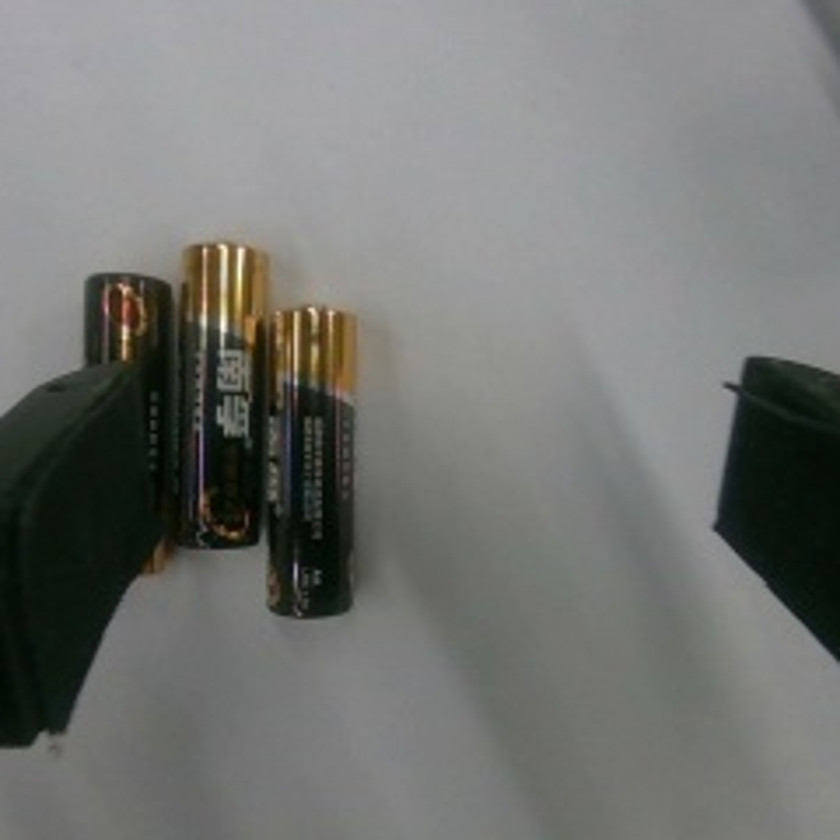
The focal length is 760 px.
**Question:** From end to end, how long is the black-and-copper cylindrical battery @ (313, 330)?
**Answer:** 0.048 m

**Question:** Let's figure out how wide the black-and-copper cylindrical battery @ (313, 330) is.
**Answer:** 0.013 m

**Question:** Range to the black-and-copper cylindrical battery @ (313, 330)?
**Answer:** 0.121 m

